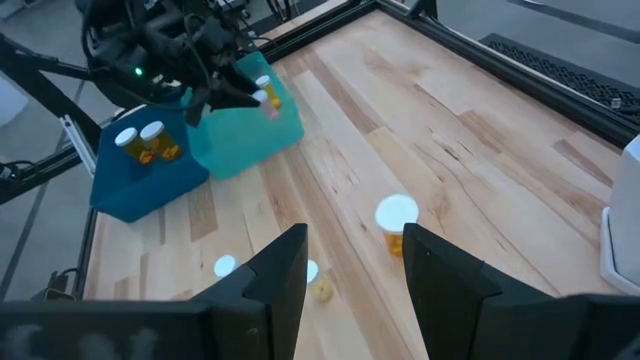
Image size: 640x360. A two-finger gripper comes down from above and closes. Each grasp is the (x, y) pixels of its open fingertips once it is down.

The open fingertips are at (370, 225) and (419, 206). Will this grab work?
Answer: Yes

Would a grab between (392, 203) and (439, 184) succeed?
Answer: No

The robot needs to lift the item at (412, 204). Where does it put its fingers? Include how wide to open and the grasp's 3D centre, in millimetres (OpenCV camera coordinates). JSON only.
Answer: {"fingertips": [[371, 231], [429, 219]], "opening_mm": 65, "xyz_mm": [85, 46, 360]}

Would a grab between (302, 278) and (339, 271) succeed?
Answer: Yes

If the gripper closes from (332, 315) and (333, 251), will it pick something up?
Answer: No

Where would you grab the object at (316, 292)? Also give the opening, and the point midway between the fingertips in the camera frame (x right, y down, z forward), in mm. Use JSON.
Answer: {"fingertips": [[303, 279], [340, 288]], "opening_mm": 48, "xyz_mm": [-1, 115, 376]}

